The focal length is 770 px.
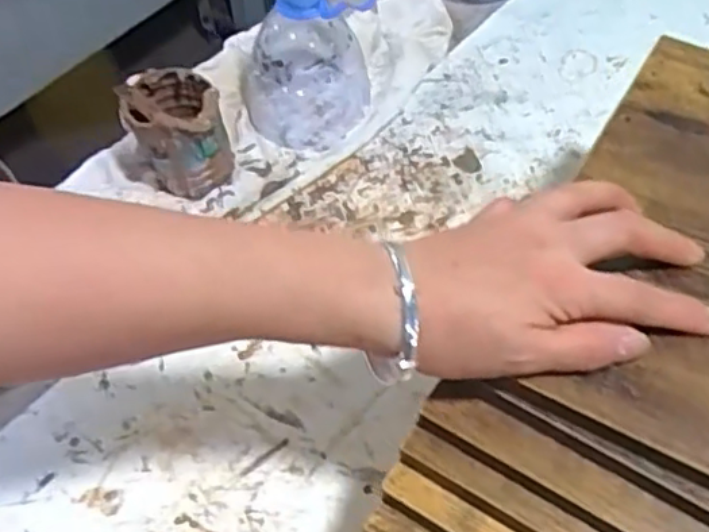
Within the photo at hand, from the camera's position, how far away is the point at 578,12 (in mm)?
720

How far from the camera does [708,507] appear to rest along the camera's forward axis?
0.977 feet

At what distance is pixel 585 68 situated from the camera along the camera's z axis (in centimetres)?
67.8

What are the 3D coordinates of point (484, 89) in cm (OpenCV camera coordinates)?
(11.2, -15.2, 65.8)

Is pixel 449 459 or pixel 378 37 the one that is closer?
pixel 449 459

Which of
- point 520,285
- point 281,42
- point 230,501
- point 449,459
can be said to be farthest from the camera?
point 281,42

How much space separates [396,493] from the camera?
0.343 m

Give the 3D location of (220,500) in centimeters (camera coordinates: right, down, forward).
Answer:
(-7.6, 13.4, 44.6)

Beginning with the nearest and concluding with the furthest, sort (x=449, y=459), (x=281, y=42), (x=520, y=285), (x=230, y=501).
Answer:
1. (x=520, y=285)
2. (x=449, y=459)
3. (x=230, y=501)
4. (x=281, y=42)

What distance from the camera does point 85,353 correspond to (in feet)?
0.978

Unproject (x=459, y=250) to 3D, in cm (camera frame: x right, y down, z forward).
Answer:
(4.4, -0.6, 31.7)

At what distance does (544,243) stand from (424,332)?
6.7cm

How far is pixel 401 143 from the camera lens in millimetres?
623

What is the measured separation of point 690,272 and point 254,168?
357 millimetres

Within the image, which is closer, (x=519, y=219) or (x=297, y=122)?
(x=519, y=219)

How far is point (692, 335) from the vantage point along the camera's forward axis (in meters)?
0.325

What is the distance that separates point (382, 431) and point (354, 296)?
186 millimetres

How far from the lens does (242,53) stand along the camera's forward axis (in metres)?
0.711

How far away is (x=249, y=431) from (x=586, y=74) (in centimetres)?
43.3

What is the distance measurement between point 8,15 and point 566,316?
1.511 metres

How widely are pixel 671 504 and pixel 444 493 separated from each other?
0.097 m

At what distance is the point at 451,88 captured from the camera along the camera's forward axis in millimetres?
662

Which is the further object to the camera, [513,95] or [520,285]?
[513,95]
